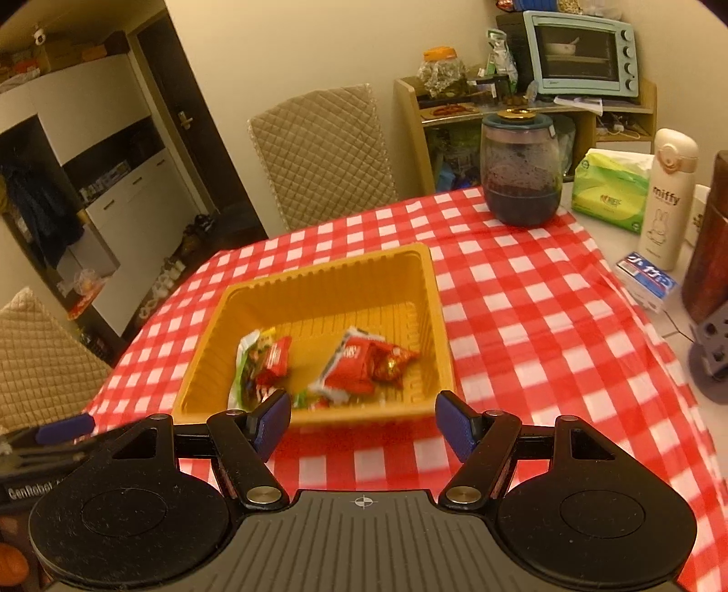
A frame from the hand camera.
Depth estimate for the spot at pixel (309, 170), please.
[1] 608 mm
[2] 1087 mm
2

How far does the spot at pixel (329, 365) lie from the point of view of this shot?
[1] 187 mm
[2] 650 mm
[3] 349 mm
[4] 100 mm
3

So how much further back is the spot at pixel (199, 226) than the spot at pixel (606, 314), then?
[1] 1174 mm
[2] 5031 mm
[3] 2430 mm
3

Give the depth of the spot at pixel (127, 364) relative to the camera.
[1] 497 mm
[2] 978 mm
1

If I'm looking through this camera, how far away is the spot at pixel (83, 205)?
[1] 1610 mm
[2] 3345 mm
1

